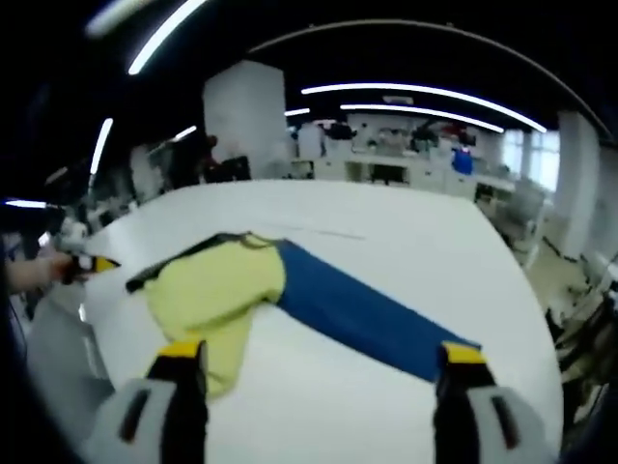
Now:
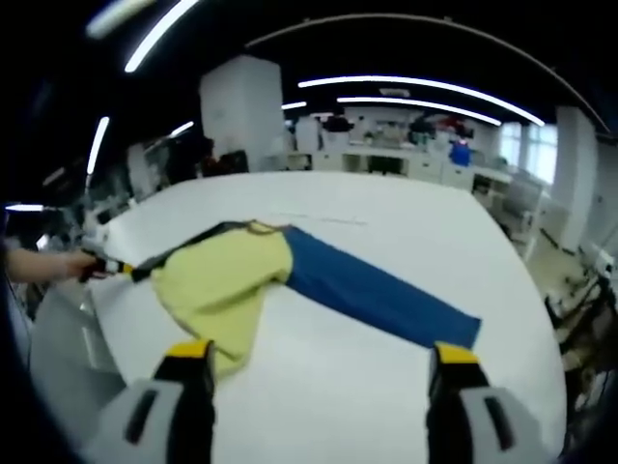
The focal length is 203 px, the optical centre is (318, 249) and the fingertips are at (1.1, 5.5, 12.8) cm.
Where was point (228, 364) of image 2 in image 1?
[217, 387]
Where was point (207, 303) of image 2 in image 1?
[197, 320]
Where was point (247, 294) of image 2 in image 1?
[237, 313]
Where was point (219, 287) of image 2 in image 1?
[210, 304]
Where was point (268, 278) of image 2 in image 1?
[259, 297]
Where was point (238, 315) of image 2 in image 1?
[228, 336]
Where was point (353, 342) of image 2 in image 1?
[343, 369]
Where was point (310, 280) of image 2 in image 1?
[302, 301]
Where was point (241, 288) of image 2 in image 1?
[232, 306]
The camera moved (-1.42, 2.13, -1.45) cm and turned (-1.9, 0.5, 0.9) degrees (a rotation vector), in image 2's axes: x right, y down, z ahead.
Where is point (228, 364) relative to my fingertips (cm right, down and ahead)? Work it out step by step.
Same point in image 1: (217, 387)
Lens distortion: too large to triangulate
Depth by eye ≈ 20.2 cm
Right of the camera ≈ -10.9 cm
Down from the camera ≈ 14.0 cm
Offset = (right, down, depth) - fingertips = (-10.9, 14.0, 20.2) - (1.1, 5.5, 12.8) = (-12.0, 8.5, 7.4) cm
Would closing now pinch that exact spot? no
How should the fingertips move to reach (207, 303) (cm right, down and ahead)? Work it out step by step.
Same point in image 1: (197, 320)
Lens distortion: too large to triangulate
Depth by eye ≈ 28.1 cm
Right of the camera ≈ -17.7 cm
Down from the camera ≈ 8.5 cm
Offset = (right, down, depth) - fingertips = (-17.7, 8.5, 28.1) - (1.1, 5.5, 12.8) = (-18.8, 3.0, 15.3) cm
Would closing now pinch that exact spot? no
